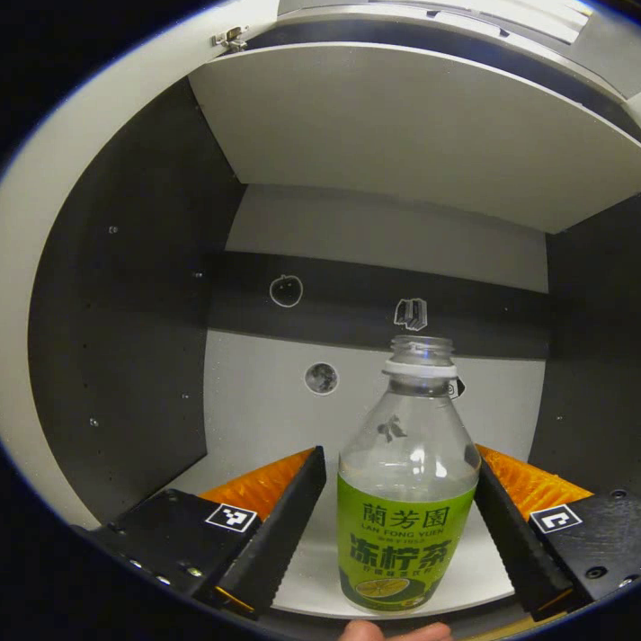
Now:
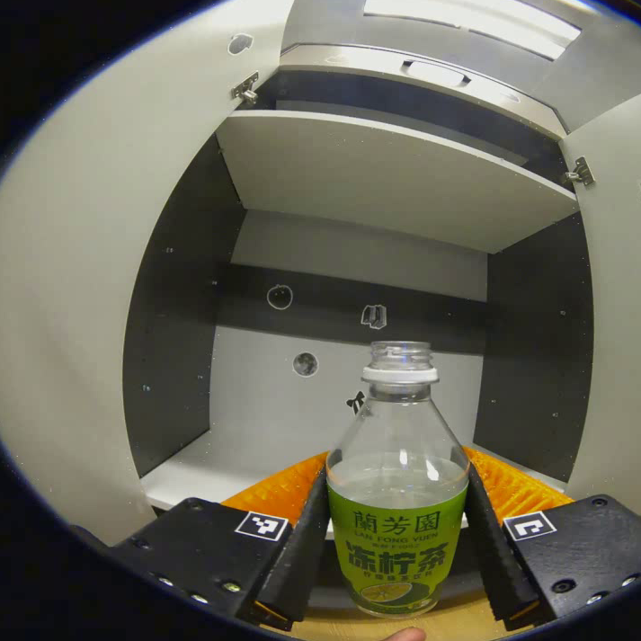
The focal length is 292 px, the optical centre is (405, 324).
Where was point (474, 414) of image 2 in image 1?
[531, 433]
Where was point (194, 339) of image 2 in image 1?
[180, 347]
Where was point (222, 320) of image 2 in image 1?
[214, 322]
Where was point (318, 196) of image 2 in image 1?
[332, 159]
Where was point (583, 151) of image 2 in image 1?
out of view
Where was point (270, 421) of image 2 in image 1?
[279, 448]
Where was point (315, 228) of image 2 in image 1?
[330, 203]
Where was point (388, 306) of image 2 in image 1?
[429, 300]
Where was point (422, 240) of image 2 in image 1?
[467, 216]
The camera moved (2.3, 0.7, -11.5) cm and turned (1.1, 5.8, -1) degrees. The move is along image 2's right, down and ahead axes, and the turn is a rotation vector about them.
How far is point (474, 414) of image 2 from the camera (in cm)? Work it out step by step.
In image 1: (531, 433)
Lens distortion: too large to triangulate
Depth ≈ 53.5 cm
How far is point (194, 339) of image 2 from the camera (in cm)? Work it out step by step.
In image 1: (180, 347)
Lens distortion: too large to triangulate
Depth ≈ 31.3 cm
